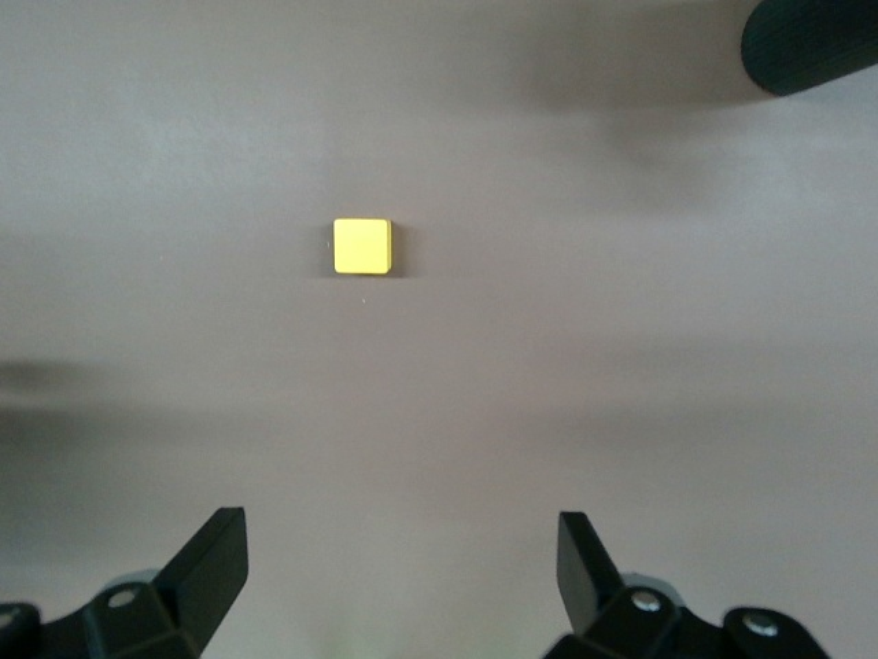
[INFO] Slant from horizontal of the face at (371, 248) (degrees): 1
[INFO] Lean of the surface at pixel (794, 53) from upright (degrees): 7
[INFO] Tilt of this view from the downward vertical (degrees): 11
